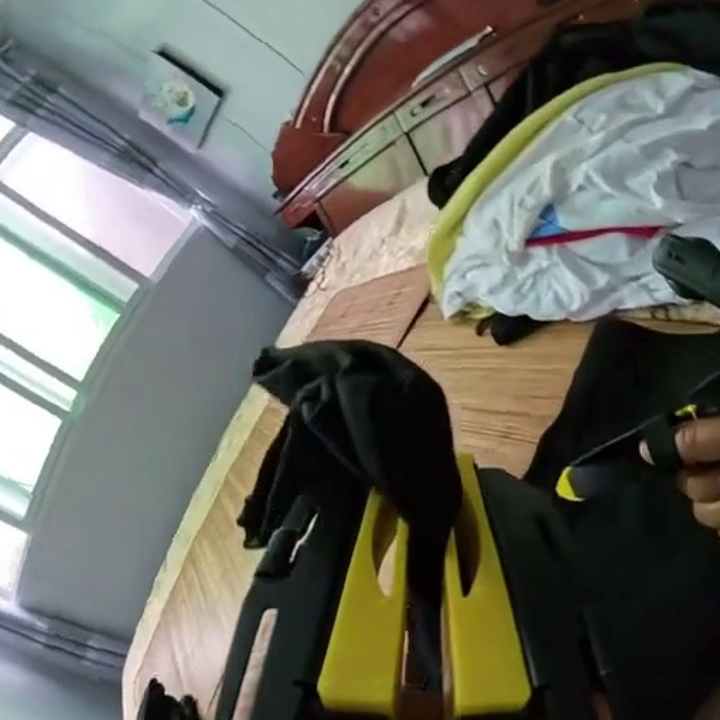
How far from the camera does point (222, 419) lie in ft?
8.625

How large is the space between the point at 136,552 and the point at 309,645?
114.69 inches

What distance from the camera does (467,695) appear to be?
1.89 inches

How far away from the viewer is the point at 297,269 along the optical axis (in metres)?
2.763

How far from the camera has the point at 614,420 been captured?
393 millimetres

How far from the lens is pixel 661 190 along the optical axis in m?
0.393

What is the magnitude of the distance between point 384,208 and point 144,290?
1.744 metres

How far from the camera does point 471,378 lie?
2.353 feet

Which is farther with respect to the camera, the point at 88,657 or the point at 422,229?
the point at 88,657

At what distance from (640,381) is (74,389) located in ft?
9.485

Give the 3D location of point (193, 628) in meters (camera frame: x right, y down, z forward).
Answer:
(-0.563, 0.796, 1.013)

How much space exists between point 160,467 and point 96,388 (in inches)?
26.10

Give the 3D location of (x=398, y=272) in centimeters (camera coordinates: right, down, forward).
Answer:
(12.0, -29.1, 132.3)

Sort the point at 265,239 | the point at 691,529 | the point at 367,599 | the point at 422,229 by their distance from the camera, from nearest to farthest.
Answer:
the point at 367,599, the point at 691,529, the point at 422,229, the point at 265,239

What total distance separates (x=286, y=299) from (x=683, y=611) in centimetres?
286.9

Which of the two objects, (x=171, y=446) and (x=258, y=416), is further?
(x=171, y=446)

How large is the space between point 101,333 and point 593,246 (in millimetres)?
2810

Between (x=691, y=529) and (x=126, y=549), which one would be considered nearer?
(x=691, y=529)

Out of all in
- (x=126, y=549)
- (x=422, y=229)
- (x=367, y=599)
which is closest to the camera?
(x=367, y=599)

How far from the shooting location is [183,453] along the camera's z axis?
249.6 centimetres

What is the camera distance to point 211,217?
2.657 m

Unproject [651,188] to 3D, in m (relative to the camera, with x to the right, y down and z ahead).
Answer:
(0.344, -0.238, 0.402)

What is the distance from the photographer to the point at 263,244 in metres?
2.776
